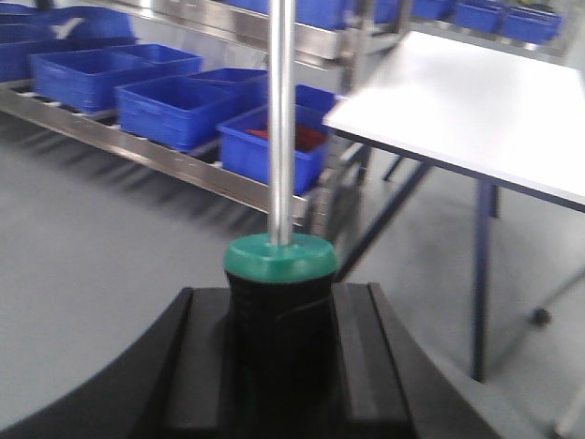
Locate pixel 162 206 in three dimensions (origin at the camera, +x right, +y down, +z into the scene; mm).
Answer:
(-562, -55, 1992)

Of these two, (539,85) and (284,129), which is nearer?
(284,129)

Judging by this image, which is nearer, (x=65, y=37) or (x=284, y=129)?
(x=284, y=129)

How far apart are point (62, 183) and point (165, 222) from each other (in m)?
0.53

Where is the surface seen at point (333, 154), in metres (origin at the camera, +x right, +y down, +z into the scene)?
(0.137, -0.219, 1.548)

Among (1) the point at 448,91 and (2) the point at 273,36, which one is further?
(1) the point at 448,91

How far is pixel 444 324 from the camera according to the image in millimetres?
1686

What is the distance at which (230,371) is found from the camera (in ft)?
0.28

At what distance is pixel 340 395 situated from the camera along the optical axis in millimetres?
82

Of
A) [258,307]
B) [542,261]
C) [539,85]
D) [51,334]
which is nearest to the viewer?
[258,307]

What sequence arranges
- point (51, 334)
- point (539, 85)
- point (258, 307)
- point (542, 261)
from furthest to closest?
point (542, 261), point (539, 85), point (51, 334), point (258, 307)

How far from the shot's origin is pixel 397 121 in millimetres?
1242

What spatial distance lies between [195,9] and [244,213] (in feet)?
3.08

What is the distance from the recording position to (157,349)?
8.6 cm

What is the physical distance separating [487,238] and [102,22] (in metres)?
2.09

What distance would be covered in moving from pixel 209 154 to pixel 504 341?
1246 millimetres

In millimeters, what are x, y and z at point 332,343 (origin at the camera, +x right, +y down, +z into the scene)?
(8, 26, 97)

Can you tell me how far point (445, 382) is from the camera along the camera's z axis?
0.280 feet

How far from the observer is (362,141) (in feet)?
4.02

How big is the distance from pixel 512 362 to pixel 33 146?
223.4 centimetres

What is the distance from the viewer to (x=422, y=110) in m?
1.33

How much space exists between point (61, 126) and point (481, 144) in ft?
5.01

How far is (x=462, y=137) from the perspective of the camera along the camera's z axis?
121.6cm
